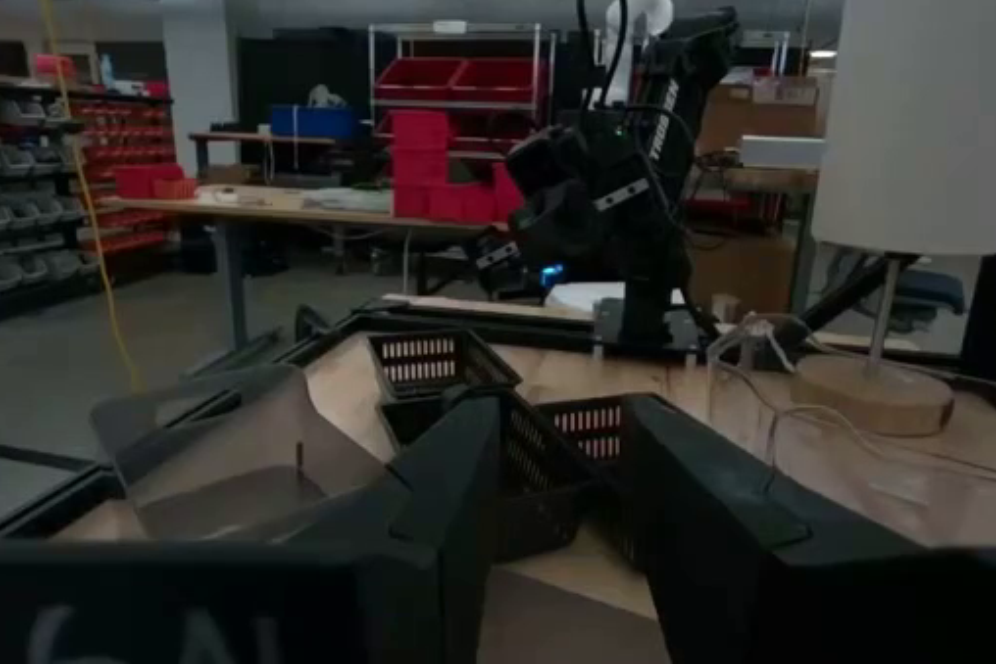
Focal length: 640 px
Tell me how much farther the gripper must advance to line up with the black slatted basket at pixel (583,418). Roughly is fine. 34 cm.
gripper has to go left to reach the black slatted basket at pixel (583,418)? Nope.
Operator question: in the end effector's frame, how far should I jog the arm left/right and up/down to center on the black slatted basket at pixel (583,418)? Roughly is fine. 4 cm to the right, then 19 cm down.
